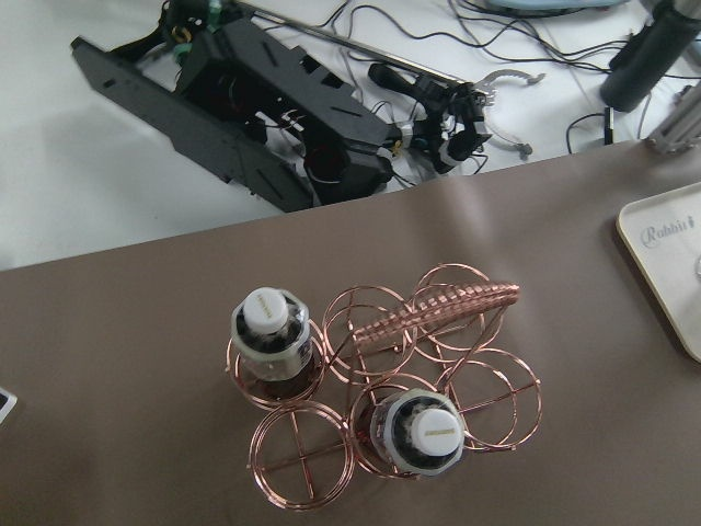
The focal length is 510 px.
Operator: Where along the depth axis is point <484, 473>, counting from the camera? I need it in mm.
Robot: 533 mm.
Operator: Where along the depth axis is point <158, 39>, counting from the camera? I need it in mm.
Robot: 808 mm.
Operator: Where along the depth axis is point <49, 134>, counting from the camera? I need it in mm.
Robot: 743 mm.
Operator: Where along the depth axis is point <628, 265>, counting from the camera? I need it in mm.
Robot: 642 mm.
Operator: Where along the depth axis is point <565, 414>, counting from the camera? I need it in mm.
Robot: 564 mm.
